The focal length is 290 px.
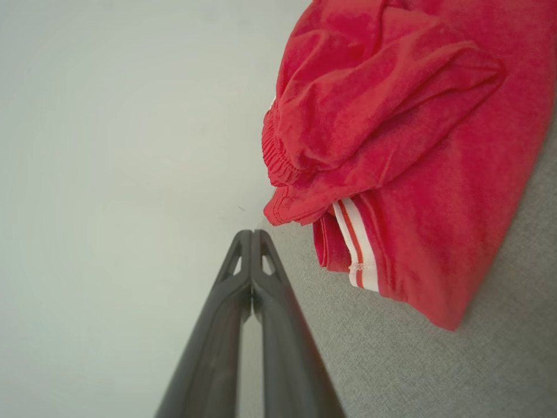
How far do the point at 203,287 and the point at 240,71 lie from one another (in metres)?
0.529

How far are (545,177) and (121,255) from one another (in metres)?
0.737

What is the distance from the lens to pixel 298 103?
0.154 m

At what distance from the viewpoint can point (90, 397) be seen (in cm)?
88.4

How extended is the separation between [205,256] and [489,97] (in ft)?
2.166

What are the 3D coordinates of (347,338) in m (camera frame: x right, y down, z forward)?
(0.050, 0.095, 0.214)

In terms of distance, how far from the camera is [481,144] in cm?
12.6

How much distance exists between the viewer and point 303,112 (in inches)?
6.03

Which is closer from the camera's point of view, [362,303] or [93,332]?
[362,303]

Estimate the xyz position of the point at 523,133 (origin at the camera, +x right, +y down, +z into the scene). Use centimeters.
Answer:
(9.5, -3.0, 11.6)

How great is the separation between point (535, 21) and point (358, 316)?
182 mm

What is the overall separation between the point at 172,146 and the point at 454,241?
1.752 ft

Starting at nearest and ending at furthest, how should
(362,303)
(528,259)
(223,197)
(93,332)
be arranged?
(528,259) → (362,303) → (223,197) → (93,332)

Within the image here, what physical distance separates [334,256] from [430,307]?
6.5 cm

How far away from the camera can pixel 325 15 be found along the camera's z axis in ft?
0.590

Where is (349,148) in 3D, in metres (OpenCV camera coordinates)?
(0.036, -0.031, 0.151)

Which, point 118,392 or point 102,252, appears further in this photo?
point 118,392

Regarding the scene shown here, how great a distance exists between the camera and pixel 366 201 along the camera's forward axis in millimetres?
174

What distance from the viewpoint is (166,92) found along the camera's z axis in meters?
0.509

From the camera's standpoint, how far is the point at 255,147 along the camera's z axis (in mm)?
581

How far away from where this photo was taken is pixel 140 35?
0.459 metres

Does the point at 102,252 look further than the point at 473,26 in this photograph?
Yes

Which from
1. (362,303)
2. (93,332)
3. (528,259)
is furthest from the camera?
(93,332)
